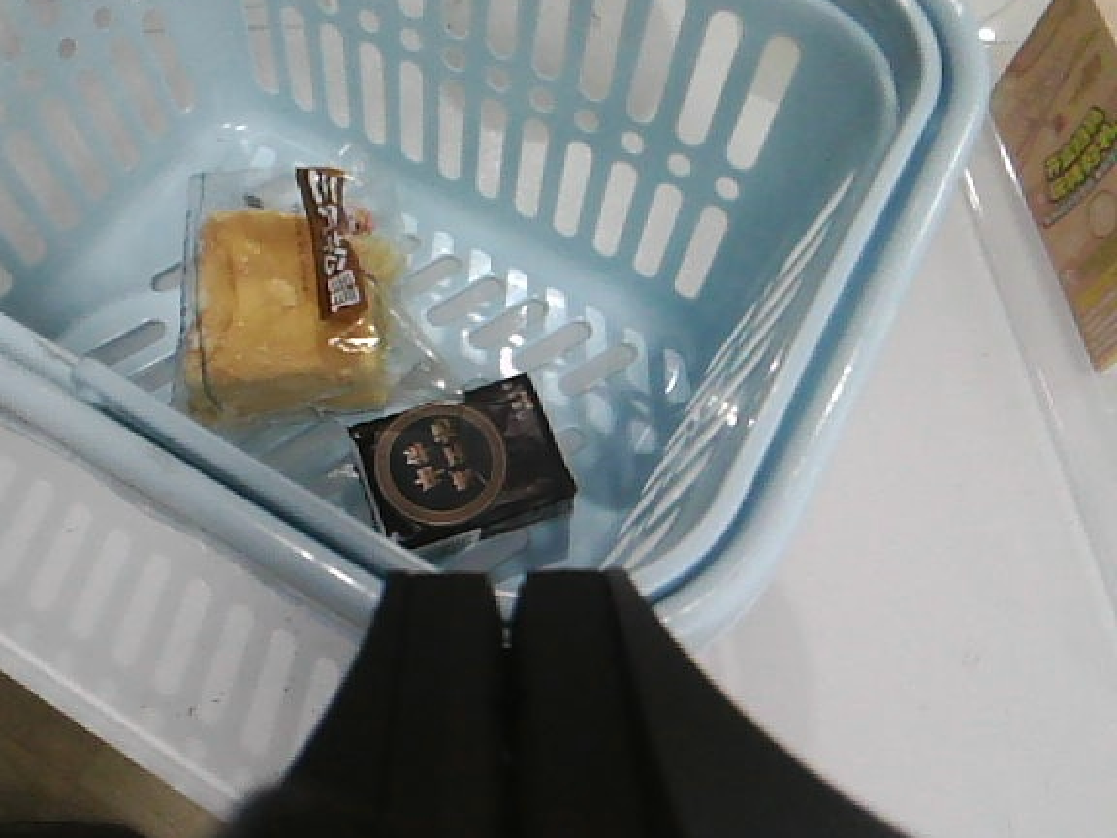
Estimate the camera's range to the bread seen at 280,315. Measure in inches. about 14.1 inches
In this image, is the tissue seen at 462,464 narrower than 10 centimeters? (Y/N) Y
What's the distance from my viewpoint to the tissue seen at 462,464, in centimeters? about 35.2 centimeters
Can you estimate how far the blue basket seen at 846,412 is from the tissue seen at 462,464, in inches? about 6.9 inches
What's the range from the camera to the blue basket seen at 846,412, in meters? about 0.199 meters
